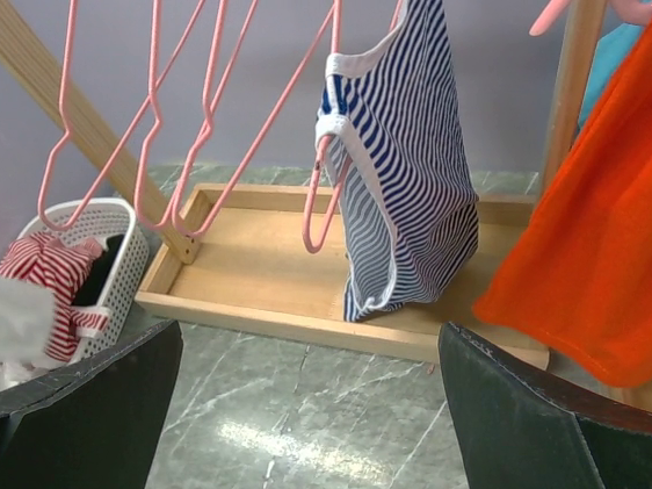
To line the gripper up with the striped fabric at 390,105, it needs to move 2 in to the right.
The separation between the fingertips and the orange garment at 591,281 measures 11 in.
